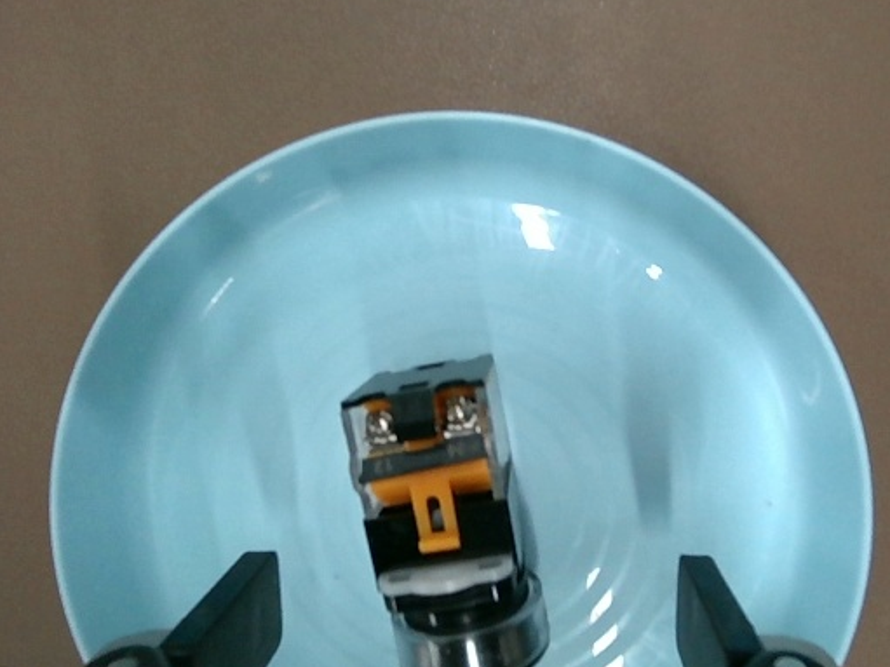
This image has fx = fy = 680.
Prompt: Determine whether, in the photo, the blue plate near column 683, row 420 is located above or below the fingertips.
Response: above

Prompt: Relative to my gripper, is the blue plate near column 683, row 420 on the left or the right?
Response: right

